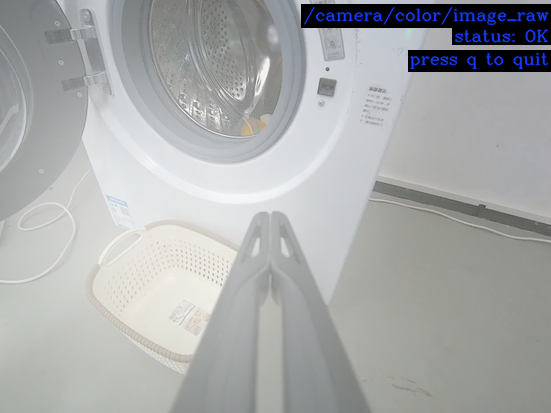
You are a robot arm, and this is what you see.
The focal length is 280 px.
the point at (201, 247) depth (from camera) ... 634 millimeters
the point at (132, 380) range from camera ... 508 millimeters
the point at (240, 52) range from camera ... 763 millimeters
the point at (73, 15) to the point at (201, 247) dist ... 489 millimeters
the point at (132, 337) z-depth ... 423 millimeters
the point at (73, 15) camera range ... 439 millimeters
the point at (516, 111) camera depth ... 748 millimeters
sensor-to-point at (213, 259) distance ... 635 millimeters
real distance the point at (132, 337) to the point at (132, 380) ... 159 millimeters
